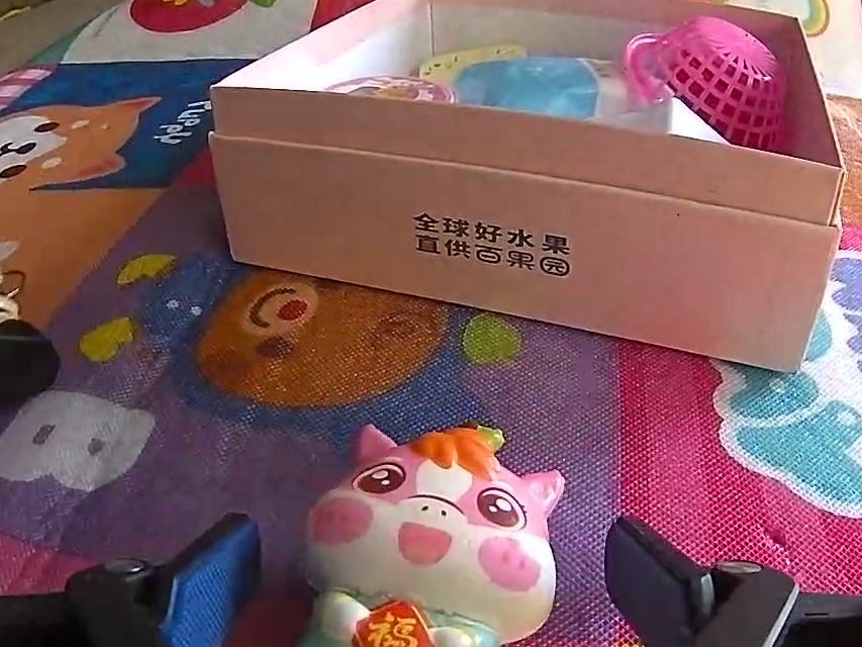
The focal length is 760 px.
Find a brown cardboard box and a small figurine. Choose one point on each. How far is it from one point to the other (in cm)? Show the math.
Brown cardboard box: at (670, 242), depth ≈ 19.8 cm
Small figurine: at (428, 560), depth ≈ 11.5 cm
Difference in the image plane ≈ 9.1 cm
Depth difference = 19.8 - 11.5 = 8.3 cm
Straight-line distance = √(difference in the image plane² + depth difference²) = √(9.1² + 8.3²) = 12.3 cm
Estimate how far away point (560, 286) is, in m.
0.221
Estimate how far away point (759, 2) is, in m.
0.456
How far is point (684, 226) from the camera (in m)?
0.194
